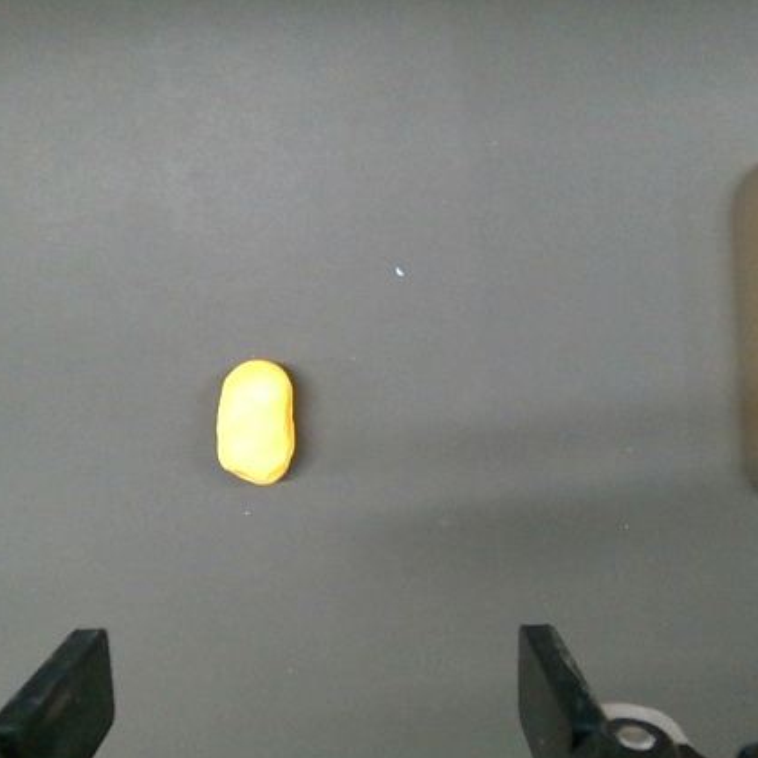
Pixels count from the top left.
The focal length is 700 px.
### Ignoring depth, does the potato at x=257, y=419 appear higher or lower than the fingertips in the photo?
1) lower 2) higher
2

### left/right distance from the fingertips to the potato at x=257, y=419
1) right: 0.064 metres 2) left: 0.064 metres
2

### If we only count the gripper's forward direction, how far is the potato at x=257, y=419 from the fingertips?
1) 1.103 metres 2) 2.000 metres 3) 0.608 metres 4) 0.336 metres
4

